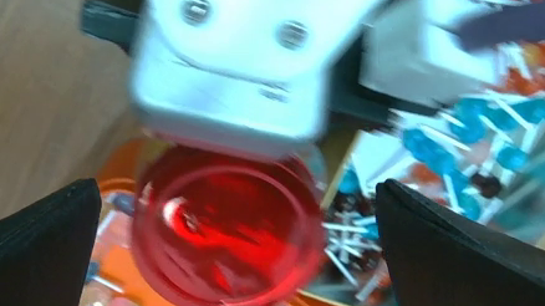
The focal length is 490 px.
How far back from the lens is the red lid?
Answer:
The red lid sits about 14.9 centimeters away.
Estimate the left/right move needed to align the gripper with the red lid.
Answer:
It comes to 0.2 centimeters left.
